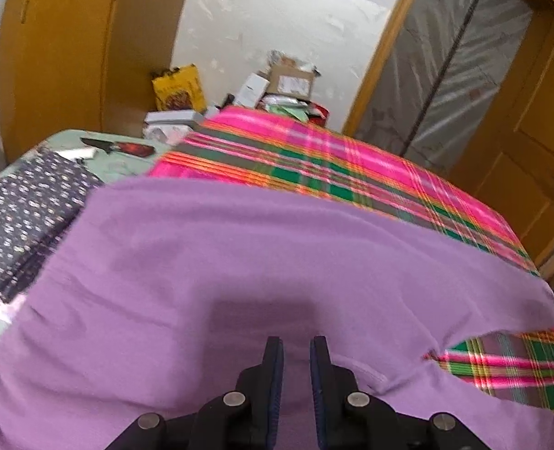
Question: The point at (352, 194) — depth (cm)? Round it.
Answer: Roughly 38 cm.

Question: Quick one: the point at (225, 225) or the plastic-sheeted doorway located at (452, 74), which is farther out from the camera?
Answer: The plastic-sheeted doorway located at (452, 74).

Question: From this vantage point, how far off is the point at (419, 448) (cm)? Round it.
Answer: Roughly 5 cm.

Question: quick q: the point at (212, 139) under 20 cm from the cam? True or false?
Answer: False.

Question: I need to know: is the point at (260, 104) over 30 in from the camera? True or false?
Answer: True.

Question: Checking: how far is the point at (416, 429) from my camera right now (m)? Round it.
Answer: Roughly 0.06 m.

